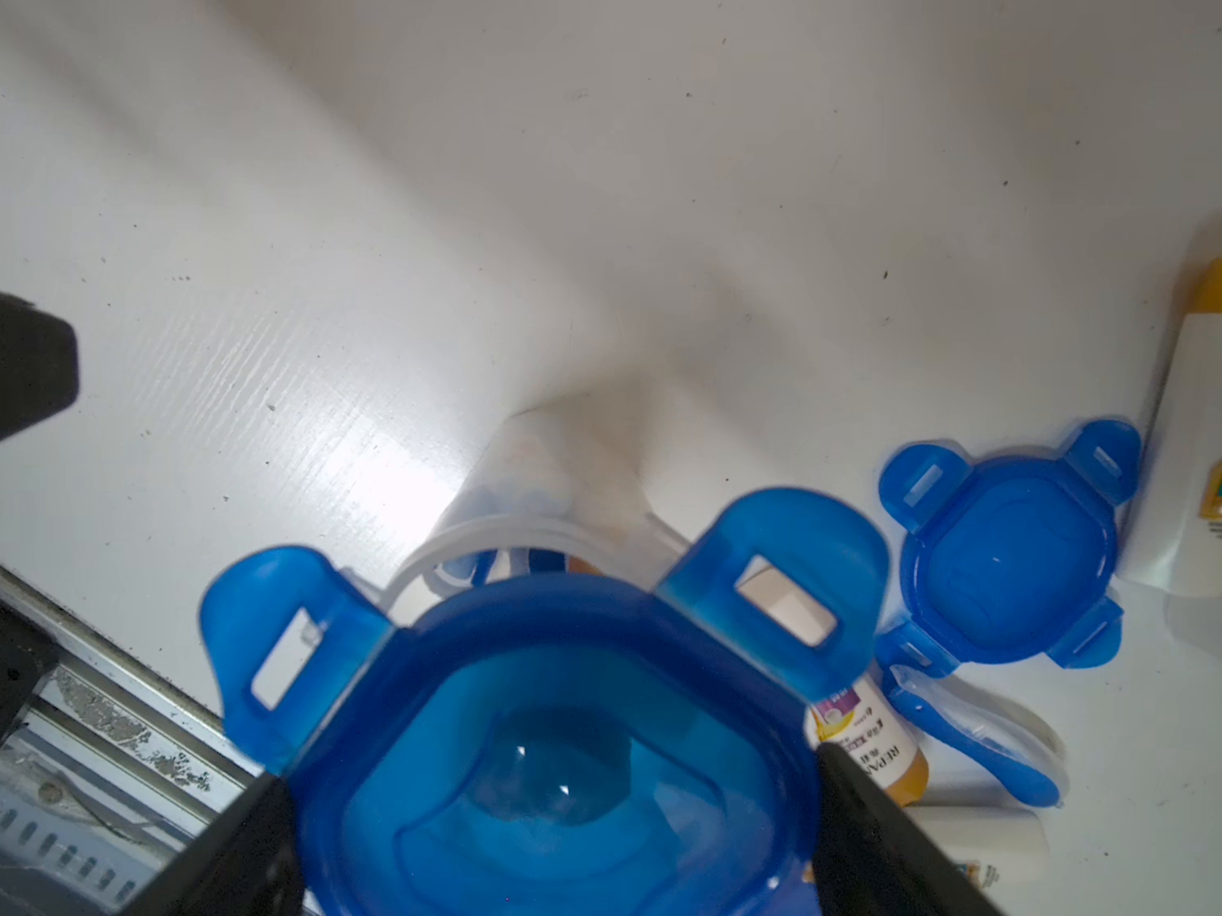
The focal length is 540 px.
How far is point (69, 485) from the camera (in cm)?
22.5
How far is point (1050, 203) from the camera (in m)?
0.204
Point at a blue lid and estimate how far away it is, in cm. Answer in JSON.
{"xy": [1012, 522], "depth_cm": 22.6}
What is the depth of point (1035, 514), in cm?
22.6
